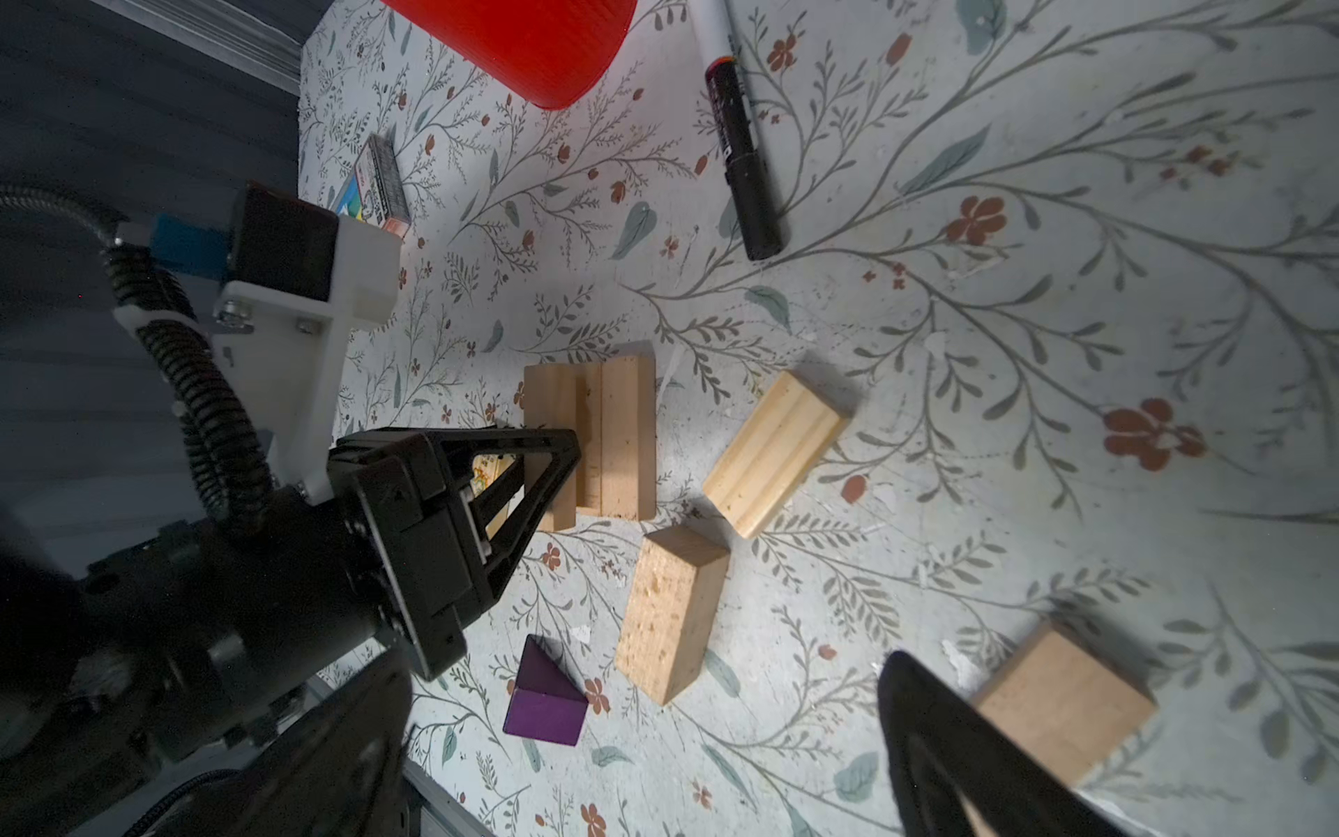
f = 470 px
Quick check: is the grooved block at <792, 425> less than 4.4 centimetres wide? Answer in JSON.
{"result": true}
Imagine sliding the purple block at <546, 713> to where the black marker at <746, 172> is: how far left/right, up/down and forward/back does it go, by the camera's axes? Use centimetres. A rough figure will do. Use signs: + is right and down and forward. Answer in JSON.
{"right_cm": 10, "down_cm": -25, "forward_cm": -6}
In the image, to move the black marker at <746, 172> to the grooved block at <792, 425>, is the direction down or up? Answer in JSON.
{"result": "down"}
Horizontal direction for moving the purple block at <546, 713> to the grooved block at <792, 425>? (left/right)
Answer in JSON.
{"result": "right"}
